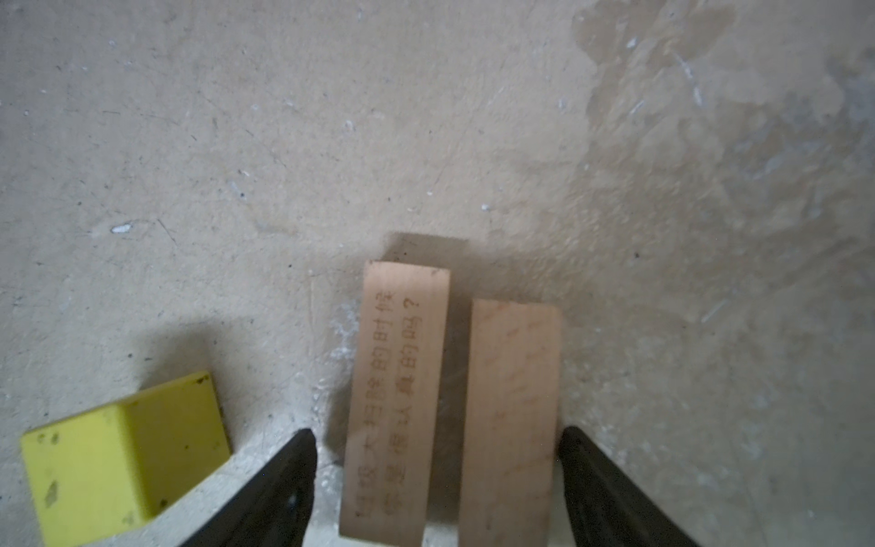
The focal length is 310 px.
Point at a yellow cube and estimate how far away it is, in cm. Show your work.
Position in the image: (114, 462)
Opposite edges: (108, 404), (148, 521)
Span in the image = √((148 - 108)² + (521 - 404)²) = 124 px
Real span ≈ 2.9 cm
Depth = focal length · real span / span in the image = 310 · 2.9 / 124 = 7.2 cm
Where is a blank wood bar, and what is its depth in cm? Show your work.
Position in the image: (512, 411)
Opposite edges: (465, 423), (555, 428)
Span in the image = √((555 - 465)² + (428 - 423)²) = 90 px
Real span ≈ 2.5 cm
Depth = focal length · real span / span in the image = 310 · 2.5 / 90 = 8.6 cm
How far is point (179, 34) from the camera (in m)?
0.107
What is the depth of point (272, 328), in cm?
10.4
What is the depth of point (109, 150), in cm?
10.8
